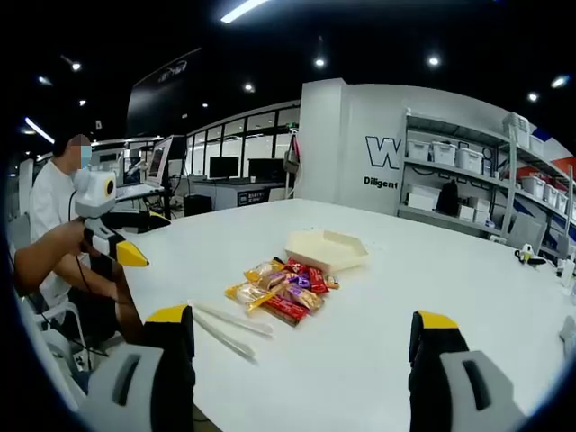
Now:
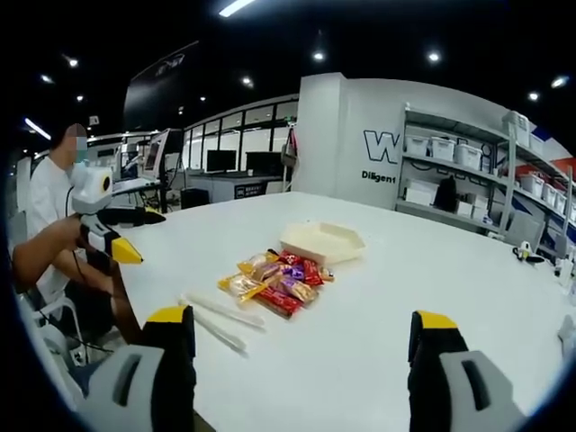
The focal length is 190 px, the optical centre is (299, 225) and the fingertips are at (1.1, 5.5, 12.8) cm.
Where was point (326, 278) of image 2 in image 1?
[331, 286]
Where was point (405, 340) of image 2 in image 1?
[407, 342]
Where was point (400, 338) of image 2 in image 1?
[402, 342]
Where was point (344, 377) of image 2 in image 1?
[349, 381]
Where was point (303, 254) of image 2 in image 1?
[308, 262]
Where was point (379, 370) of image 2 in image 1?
[382, 373]
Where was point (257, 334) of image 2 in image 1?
[265, 341]
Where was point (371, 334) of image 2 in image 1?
[374, 339]
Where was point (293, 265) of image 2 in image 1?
[299, 274]
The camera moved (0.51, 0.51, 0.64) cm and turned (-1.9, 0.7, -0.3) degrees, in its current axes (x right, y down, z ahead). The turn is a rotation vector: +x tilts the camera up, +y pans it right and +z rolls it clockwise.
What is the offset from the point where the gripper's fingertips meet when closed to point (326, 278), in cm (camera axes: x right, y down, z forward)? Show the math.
In image 1: (331, 286)
Lens distortion: small
Without the rotation = (331, 286) rotated by (1.9, -0.7, 0.3) degrees = (328, 279)
Parallax in x = 328 − 326 = 2 px, too small to triangulate
Estimated depth ≈ 32.7 cm
Right of the camera ≈ 4.8 cm
Down from the camera ≈ 9.4 cm
Offset = (right, down, depth) − fingertips = (4.8, 9.4, 32.7) − (1.1, 5.5, 12.8) = (3.7, 3.9, 19.9) cm
Between the fingers? no
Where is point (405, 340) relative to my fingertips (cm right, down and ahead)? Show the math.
In image 1: (407, 342)
Lens distortion: too large to triangulate
Estimated depth ≈ 19.1 cm
Right of the camera ≈ 14.2 cm
Down from the camera ≈ 15.5 cm
Offset = (right, down, depth) − fingertips = (14.2, 15.5, 19.1) − (1.1, 5.5, 12.8) = (13.1, 10.0, 6.3) cm
Between the fingers? no
